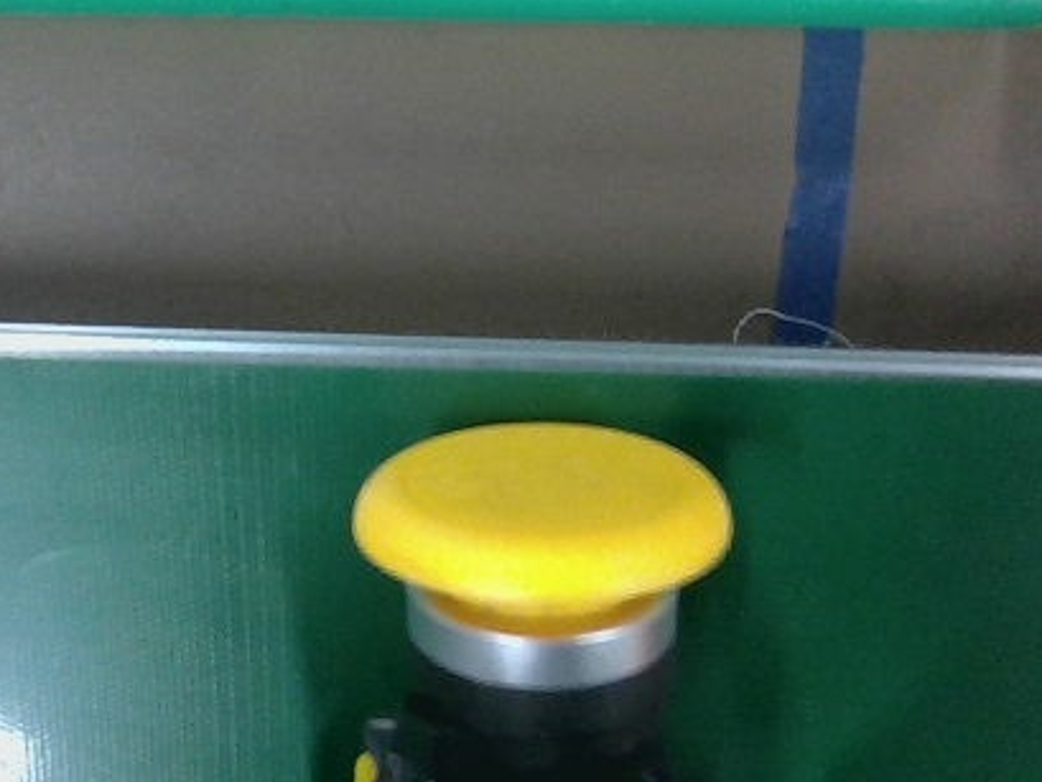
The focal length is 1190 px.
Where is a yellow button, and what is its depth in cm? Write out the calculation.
Position in the image: (543, 526)
Edge pixels: (355, 528), (729, 528)
Apparent span = 729 - 355 = 374 px
Real span ~ 4.3 cm
Depth = focal length * real span / apparent span = 1190 * 4.3 / 374 = 13.7 cm
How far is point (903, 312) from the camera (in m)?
0.206
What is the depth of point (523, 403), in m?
0.142
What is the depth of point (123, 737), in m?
0.153
